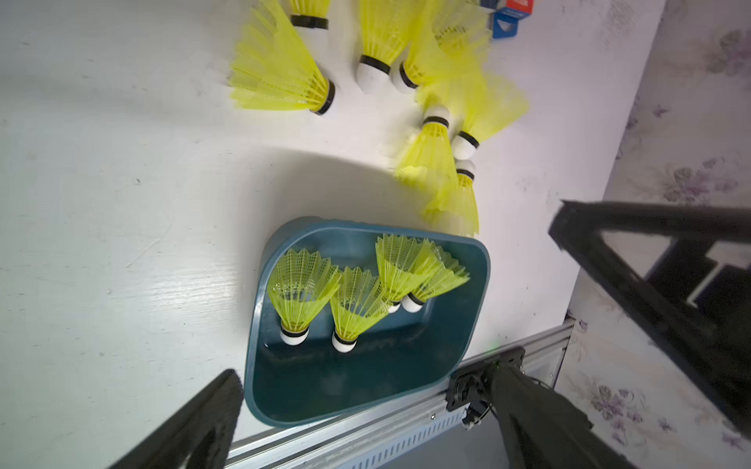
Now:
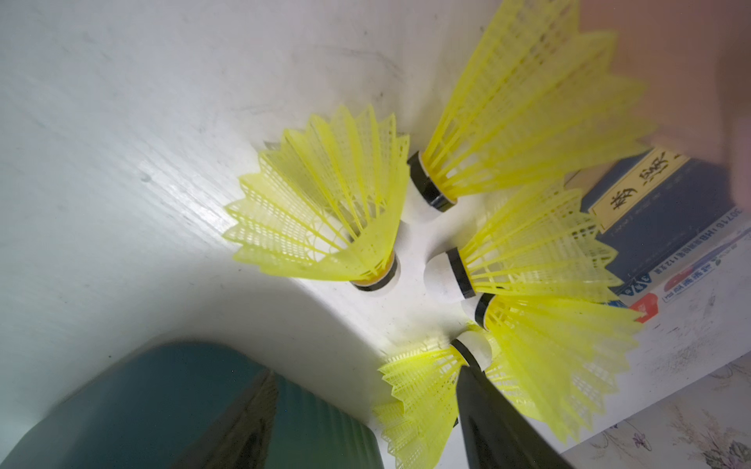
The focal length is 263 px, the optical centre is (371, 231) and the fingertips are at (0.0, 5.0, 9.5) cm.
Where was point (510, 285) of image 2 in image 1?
[397, 39]
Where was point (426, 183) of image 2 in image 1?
[305, 18]
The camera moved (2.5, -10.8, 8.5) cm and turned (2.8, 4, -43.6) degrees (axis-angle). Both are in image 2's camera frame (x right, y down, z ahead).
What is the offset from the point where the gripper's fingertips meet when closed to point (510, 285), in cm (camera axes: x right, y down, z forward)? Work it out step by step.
Match in image 1: (397, 39)
Lens distortion: small, but non-square pixels can throw off triangulation
Estimated depth ≈ 12.7 cm
Right of the camera ≈ 6.7 cm
Down from the camera ≈ 2.4 cm
From the fingertips = (right, down, depth) − fingertips = (6.7, 2.4, 12.7) − (0.0, 5.0, 9.5) = (6.7, -2.6, 3.2) cm
Between the fingers? no
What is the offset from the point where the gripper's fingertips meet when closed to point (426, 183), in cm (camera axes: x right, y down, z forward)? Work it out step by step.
Match in image 1: (305, 18)
Lens distortion: small, but non-square pixels can throw off triangulation
Estimated depth ≈ 9.9 cm
Right of the camera = (x − centre x) × depth ÷ focal length = (426 − 371) × 9.9 ÷ 263 = 2.1 cm
Down from the camera = (y − centre y) × depth ÷ focal length = (183 − 231) × 9.9 ÷ 263 = -1.8 cm
From the fingertips = (right, down, depth) − fingertips = (2.1, -1.8, 9.9) − (0.0, 5.0, 9.5) = (2.1, -6.8, 0.4) cm
Between the fingers? no
